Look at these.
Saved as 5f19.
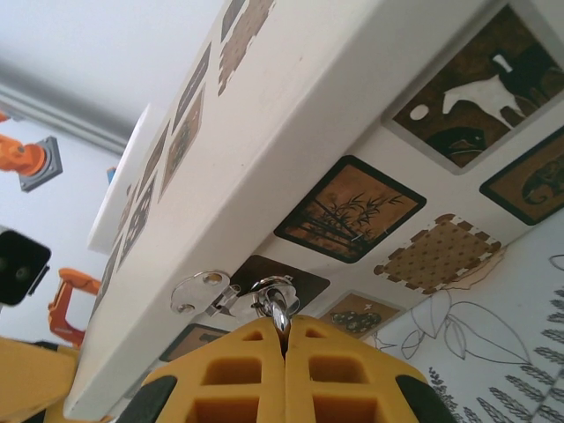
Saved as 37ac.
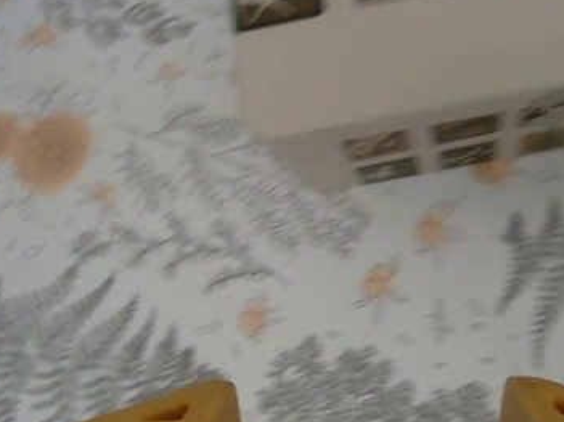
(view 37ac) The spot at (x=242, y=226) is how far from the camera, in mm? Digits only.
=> 326
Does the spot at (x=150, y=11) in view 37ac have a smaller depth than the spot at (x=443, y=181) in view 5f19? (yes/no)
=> no
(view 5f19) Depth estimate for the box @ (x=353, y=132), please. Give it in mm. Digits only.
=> 69
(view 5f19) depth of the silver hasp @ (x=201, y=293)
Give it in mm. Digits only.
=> 94
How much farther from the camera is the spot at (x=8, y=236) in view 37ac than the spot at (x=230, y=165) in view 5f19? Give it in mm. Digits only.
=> 284
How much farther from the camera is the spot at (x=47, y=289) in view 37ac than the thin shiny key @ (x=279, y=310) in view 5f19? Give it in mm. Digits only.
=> 257
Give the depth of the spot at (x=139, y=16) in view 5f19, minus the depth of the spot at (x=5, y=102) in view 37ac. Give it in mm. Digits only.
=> 117
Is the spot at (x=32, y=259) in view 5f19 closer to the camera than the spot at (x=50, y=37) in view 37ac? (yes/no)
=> yes
